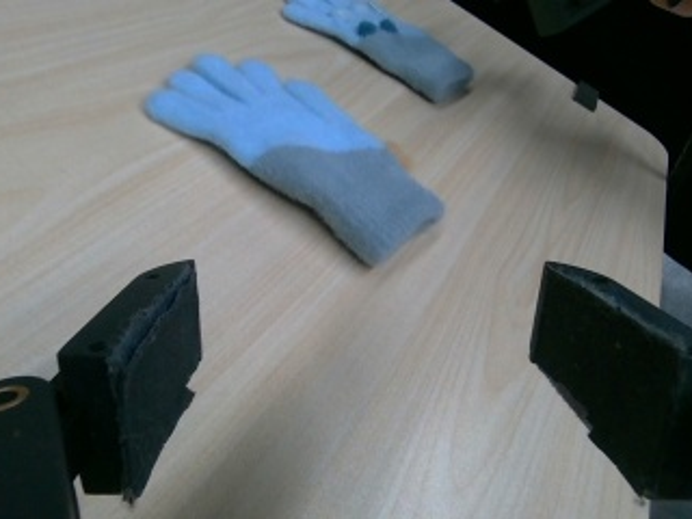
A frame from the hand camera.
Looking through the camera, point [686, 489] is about seven centimetres away.
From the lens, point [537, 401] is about eighteen centimetres away.
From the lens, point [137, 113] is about nineteen centimetres away.
